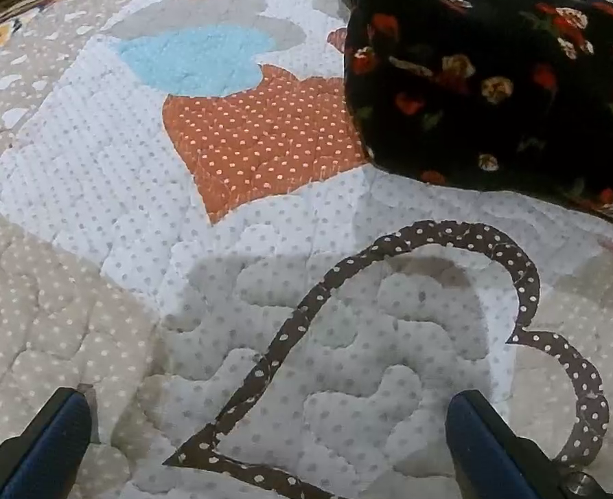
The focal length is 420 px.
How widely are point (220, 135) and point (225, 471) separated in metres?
0.127

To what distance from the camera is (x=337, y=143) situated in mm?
170

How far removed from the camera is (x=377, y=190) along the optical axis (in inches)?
6.08

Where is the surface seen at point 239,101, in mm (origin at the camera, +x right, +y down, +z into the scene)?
(-30, -68, 182)

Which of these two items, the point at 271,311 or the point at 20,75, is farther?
the point at 20,75

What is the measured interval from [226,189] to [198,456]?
9.2cm

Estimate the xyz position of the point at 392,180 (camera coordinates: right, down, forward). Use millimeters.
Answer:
(33, -26, 158)

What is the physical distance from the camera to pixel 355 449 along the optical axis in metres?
0.096

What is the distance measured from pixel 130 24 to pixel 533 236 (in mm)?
261

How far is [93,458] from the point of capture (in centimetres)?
8.6

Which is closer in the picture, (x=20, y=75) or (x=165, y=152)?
(x=165, y=152)

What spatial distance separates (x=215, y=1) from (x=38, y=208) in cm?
21.3

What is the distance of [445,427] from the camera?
0.101 metres

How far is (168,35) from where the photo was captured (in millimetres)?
224

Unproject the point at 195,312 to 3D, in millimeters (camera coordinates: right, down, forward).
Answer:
(-31, 18, 117)

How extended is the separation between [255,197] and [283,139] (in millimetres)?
35

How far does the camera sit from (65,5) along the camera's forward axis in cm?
26.6

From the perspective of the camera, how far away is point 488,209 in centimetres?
15.3

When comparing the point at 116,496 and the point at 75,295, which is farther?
the point at 75,295

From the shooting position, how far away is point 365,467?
0.306 ft

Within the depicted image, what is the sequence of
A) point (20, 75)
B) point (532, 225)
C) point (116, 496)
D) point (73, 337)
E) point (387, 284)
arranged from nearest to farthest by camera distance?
point (116, 496), point (73, 337), point (387, 284), point (532, 225), point (20, 75)

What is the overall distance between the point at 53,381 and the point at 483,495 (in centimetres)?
11.4

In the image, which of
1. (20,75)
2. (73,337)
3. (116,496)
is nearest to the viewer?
(116,496)
